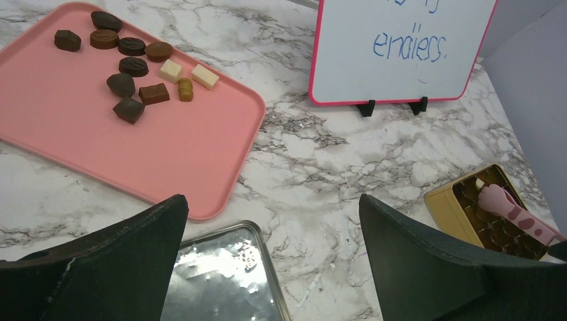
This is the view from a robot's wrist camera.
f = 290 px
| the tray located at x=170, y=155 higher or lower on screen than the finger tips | higher |
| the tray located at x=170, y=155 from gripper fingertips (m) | 0.264 |
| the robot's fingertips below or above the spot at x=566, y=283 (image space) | above |
